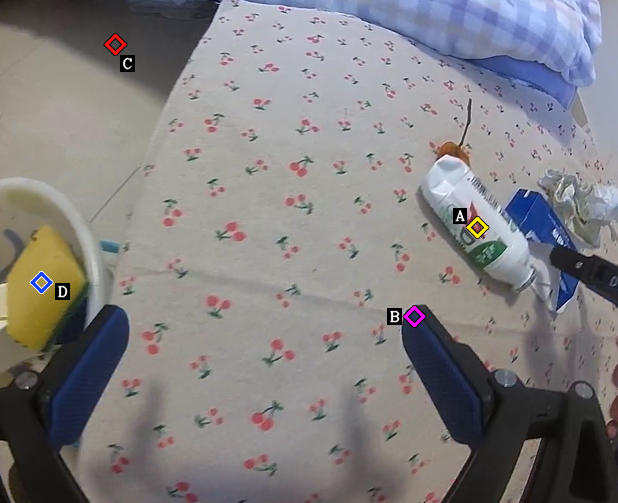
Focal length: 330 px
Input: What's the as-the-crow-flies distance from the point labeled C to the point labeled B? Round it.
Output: about 35 inches
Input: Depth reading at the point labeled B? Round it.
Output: about 4 inches
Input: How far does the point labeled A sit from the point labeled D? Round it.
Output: about 11 inches
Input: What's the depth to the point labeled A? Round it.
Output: about 8 inches
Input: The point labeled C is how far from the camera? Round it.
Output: about 24 inches
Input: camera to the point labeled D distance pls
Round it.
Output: about 6 inches
